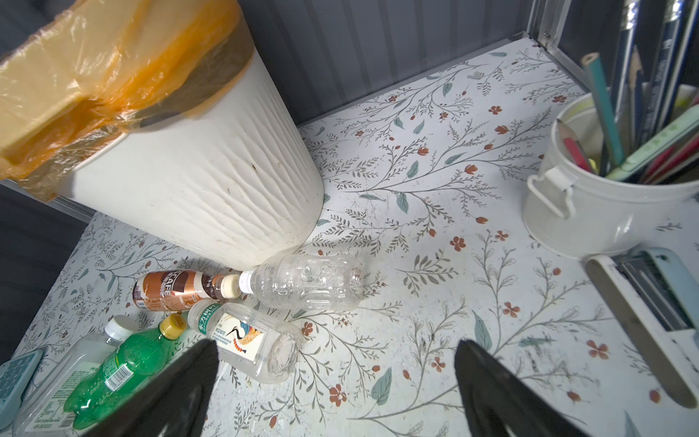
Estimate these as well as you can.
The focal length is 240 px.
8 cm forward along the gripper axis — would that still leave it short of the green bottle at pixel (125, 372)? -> yes
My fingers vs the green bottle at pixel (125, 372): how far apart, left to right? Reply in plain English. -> It comes to 26.9 cm to the left.
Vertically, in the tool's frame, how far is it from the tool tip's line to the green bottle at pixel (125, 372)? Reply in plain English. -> Go 22.6 cm down.
